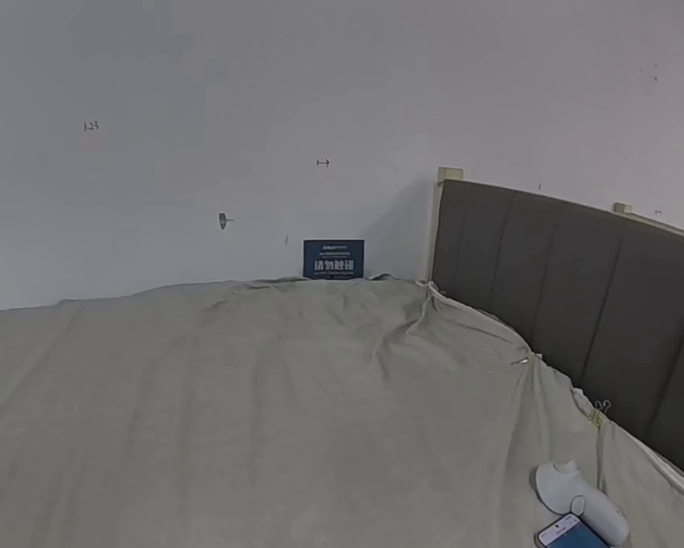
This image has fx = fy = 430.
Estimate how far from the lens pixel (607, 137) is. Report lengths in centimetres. 141.5 centimetres
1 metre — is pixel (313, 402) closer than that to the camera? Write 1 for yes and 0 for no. 1
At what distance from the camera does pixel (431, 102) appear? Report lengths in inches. 48.1 inches
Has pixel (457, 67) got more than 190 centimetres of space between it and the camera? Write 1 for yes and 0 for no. 0
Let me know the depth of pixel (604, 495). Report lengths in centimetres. 39.4 centimetres
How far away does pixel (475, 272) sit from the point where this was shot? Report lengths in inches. 39.2 inches
